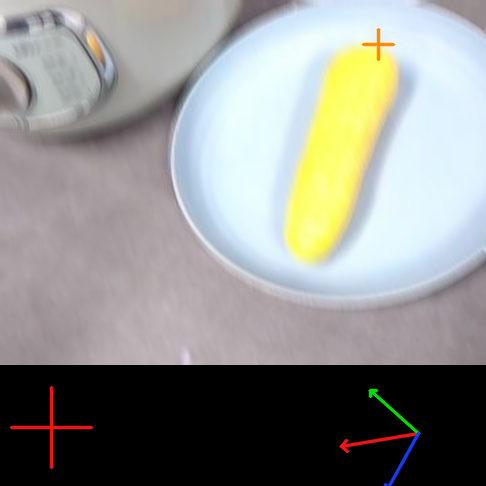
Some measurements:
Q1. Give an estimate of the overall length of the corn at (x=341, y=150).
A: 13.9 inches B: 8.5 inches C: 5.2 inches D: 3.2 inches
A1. C

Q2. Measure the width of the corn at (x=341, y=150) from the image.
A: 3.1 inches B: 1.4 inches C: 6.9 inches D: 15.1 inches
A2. B

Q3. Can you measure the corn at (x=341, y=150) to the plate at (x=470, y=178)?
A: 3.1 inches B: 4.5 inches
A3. A

